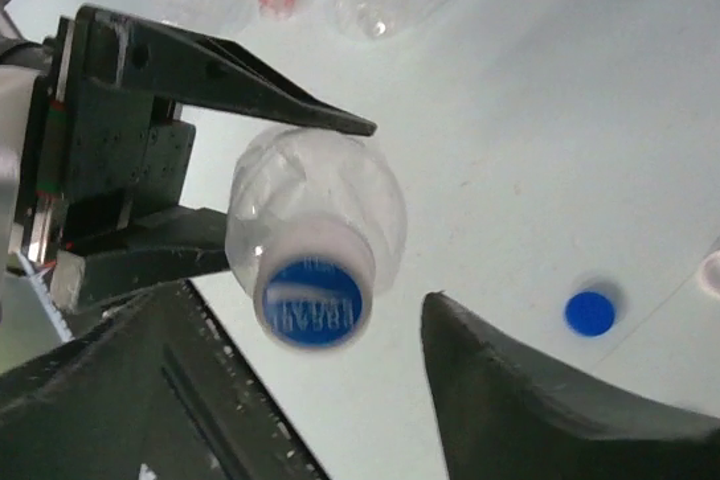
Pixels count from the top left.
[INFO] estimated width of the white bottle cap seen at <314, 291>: 1.1 in
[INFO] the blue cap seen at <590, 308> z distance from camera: 14.7 in
